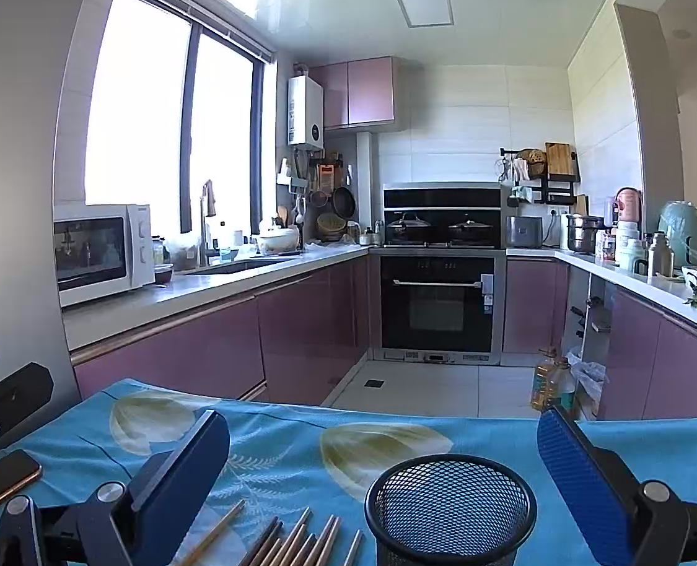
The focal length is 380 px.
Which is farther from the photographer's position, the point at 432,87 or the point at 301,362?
the point at 432,87

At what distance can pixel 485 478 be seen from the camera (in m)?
0.191

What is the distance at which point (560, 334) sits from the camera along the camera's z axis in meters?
2.133

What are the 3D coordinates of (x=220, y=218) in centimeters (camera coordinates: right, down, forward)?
(-64.7, -32.6, 182.7)

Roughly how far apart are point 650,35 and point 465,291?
1.994 meters

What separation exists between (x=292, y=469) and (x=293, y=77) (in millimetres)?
2818

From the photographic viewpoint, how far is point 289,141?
2.561 m

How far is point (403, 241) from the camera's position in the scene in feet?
8.619

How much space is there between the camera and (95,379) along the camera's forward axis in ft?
2.066

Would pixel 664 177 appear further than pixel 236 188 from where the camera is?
No

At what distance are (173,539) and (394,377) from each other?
235.3 centimetres

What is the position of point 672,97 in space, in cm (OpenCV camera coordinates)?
(157.6, -98.2, 120.8)

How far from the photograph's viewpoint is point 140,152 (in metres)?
1.502

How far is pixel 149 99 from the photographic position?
149.3cm

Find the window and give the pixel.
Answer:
(168, 127)

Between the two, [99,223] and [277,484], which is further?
[99,223]

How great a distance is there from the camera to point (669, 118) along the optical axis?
124.0 centimetres

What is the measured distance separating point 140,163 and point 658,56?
260.0cm

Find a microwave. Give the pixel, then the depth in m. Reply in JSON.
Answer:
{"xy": [100, 251], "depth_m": 0.859}
